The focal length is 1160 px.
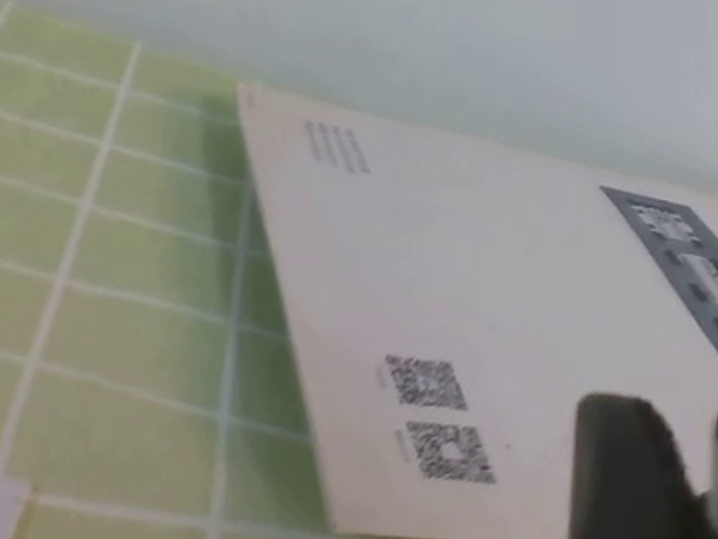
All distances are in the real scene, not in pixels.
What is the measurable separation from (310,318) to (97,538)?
0.292 ft

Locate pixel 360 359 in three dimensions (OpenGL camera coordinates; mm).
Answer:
(1, -24, -310)

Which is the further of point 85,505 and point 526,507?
point 526,507

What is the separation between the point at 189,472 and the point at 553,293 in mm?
146

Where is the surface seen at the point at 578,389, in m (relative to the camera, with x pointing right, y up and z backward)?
(0.062, -0.034, -0.331)

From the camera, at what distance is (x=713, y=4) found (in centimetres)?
46.2

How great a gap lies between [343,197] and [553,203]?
0.302ft

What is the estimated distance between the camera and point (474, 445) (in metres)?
0.295

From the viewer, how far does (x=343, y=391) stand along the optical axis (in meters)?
0.296

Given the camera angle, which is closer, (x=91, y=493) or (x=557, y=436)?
(x=91, y=493)

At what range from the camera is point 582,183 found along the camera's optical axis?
18.09 inches

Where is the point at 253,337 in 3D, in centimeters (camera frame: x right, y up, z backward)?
(-3.0, -1.9, -33.1)

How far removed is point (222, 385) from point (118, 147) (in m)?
0.121

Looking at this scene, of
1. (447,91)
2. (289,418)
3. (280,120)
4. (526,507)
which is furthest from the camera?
(447,91)

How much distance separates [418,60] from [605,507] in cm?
40.2

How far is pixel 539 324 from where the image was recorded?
1.166 ft

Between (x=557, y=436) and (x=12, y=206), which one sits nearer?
(x=557, y=436)

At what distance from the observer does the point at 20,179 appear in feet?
1.178

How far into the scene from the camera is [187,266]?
1.147 ft

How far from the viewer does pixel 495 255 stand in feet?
1.262

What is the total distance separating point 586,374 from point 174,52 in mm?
228

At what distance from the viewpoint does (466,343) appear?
0.333 meters

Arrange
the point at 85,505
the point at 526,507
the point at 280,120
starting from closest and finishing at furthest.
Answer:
the point at 85,505 → the point at 526,507 → the point at 280,120
